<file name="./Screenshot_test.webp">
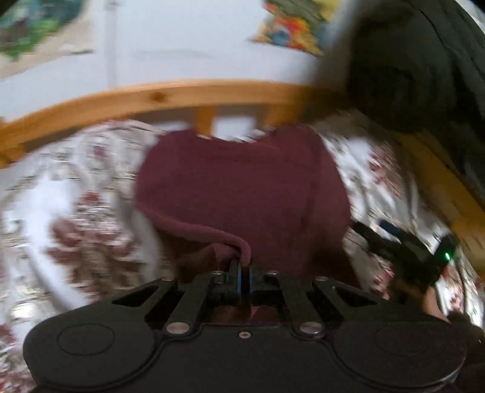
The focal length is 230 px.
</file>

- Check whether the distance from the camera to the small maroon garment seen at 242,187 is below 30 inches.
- Yes.
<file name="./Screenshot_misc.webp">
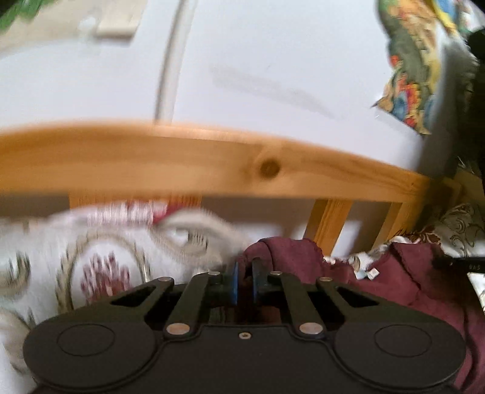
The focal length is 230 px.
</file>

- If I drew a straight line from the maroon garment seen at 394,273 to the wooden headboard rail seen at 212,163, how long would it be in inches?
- 11.0 inches.
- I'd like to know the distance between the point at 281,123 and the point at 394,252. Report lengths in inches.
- 10.3 inches.
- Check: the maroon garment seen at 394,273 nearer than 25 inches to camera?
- Yes.
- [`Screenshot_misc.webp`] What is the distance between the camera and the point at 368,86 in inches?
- 10.8 inches.
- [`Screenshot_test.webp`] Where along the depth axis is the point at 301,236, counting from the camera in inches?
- 16.5 inches.
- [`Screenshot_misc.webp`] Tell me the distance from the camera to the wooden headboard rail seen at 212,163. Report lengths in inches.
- 7.1 inches.
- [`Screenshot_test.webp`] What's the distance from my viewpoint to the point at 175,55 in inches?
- 15.5 inches.
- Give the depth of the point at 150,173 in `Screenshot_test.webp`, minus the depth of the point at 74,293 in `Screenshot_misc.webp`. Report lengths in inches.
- 11.3 inches.
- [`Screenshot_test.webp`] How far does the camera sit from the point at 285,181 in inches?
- 18.4 inches.
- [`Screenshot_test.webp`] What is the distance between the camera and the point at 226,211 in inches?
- 16.0 inches.
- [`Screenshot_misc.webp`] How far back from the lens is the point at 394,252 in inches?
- 11.7 inches.
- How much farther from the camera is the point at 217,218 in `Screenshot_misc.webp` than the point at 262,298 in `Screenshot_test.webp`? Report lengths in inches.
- 4.7 inches.
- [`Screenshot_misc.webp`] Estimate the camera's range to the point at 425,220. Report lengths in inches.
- 14.7 inches.
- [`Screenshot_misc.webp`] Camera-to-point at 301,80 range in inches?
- 9.5 inches.
